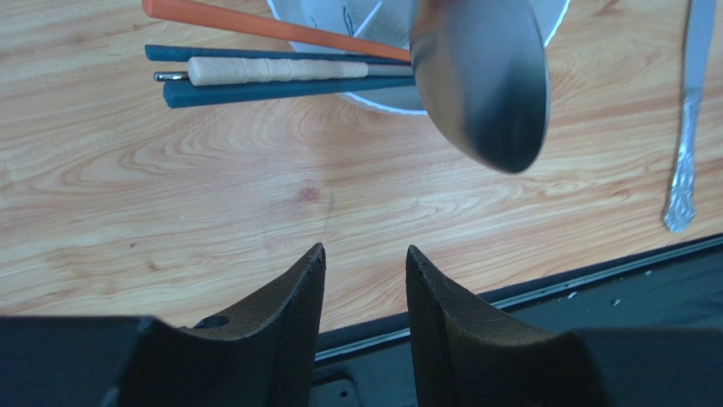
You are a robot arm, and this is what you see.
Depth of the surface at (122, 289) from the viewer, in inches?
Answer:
Looks like 11.1 in.
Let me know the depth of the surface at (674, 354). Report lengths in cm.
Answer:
I'd estimate 3.2 cm.
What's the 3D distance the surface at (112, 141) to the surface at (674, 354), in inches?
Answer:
Around 12.2 in.
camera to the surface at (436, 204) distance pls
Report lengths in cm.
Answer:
29.1 cm from the camera.
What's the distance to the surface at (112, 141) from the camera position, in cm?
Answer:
Estimated at 25.6 cm.
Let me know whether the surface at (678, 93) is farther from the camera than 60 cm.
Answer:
No
